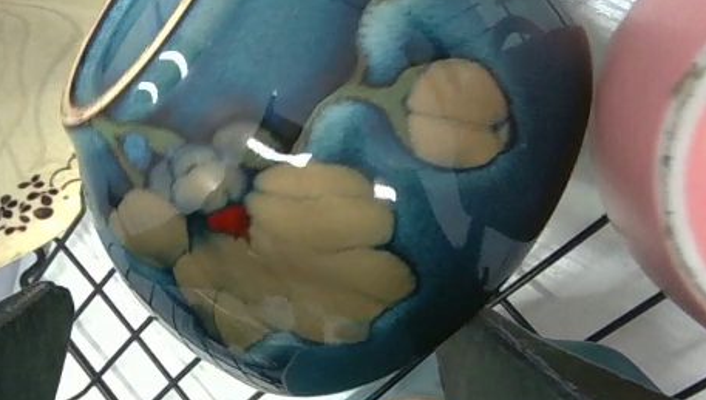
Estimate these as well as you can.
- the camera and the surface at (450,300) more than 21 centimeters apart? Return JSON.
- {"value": false}
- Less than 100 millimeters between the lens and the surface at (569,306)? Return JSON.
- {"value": false}
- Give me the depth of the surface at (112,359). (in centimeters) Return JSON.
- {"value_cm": 29.6}
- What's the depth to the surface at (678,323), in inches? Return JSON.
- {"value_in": 8.3}
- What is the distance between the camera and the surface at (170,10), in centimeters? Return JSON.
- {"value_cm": 10.1}
